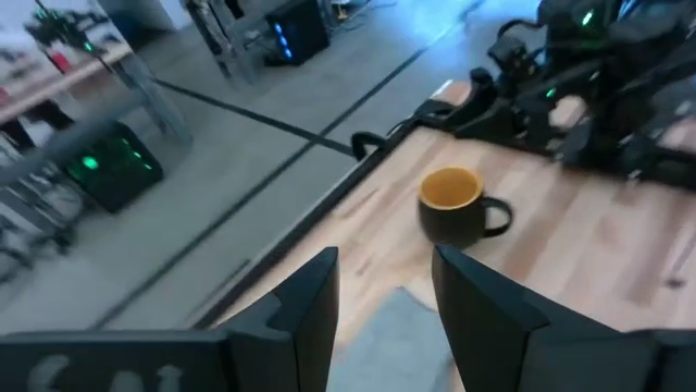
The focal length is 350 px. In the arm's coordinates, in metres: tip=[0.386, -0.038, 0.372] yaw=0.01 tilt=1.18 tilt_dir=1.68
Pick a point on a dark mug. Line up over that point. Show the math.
Dark mug: pixel (455, 211)
Going straight down, the gripper lands: below the picture
Gap right in the picture ≈ 0.071 m
Gap up in the picture ≈ 0.277 m
Picture right, in the arm's axes = (cos(yaw), sin(yaw)) = (cos(0.01), sin(0.01)) = (1.000, 0.010)
Picture up, in the arm's axes = (-sin(yaw), cos(yaw)) = (-0.010, 1.000)
Move = gap right × picture right + gap up × picture up = 0.071 × (1.000, 0.010) + 0.277 × (-0.010, 1.000) = (0.068, 0.278) m
Goal = tip + move = (0.386, -0.038) + (0.068, 0.278) = (0.454, 0.240) m
Length of the move = √(0.068² + 0.278²) = 0.286 m
Lined up already (within 0.02 m)? 0.286 ≥ 0.02, so no
